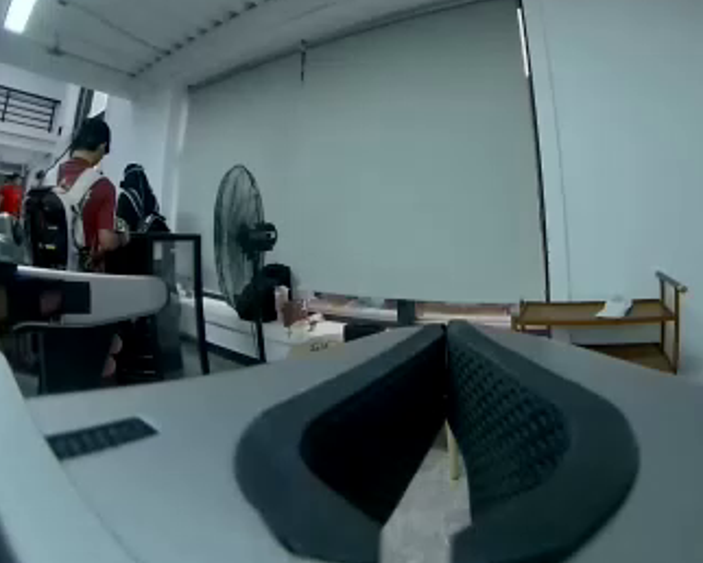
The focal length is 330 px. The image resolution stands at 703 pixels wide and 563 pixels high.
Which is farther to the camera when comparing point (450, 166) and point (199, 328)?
point (199, 328)

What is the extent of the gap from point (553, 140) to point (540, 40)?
57.2 cm

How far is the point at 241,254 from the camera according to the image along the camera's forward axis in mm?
1832

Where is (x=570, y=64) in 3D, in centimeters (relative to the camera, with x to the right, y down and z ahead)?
(104.8, -102.5, 112.7)

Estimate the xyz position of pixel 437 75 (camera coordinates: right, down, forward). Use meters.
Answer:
(0.477, -1.234, 1.688)

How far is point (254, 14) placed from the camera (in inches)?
87.46

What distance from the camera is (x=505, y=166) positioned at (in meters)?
1.581

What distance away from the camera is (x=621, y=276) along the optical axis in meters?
1.233

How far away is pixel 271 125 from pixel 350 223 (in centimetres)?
111.4

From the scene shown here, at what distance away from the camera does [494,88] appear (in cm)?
151.6

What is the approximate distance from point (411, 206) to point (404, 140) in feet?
1.361

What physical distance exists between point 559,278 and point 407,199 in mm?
994

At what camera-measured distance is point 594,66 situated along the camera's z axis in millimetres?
1061

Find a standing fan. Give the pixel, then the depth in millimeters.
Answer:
(236, 230), 1779 millimeters

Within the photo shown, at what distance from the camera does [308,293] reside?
2522 mm

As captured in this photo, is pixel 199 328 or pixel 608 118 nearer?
pixel 608 118

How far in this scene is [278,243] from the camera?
2636 millimetres

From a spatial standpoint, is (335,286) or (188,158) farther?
(188,158)
